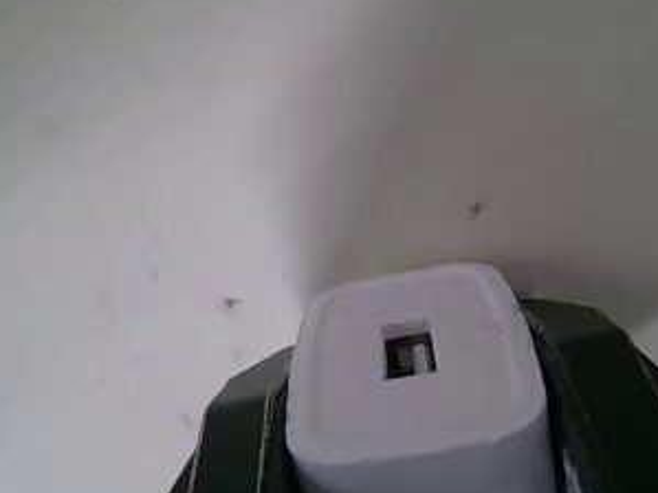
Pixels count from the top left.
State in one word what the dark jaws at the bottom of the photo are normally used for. Grasping
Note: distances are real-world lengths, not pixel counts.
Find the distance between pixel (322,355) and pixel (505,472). 0.9 inches
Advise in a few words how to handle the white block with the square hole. Grip its flat sides firmly
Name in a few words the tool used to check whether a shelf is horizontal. A spirit level
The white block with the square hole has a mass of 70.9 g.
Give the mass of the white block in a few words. 70.9 g
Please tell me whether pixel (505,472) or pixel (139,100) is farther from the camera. Pixel (139,100)
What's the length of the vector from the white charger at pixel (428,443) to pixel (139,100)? 1.9 inches
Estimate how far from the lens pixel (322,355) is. 3.3 inches
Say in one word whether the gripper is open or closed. Closed
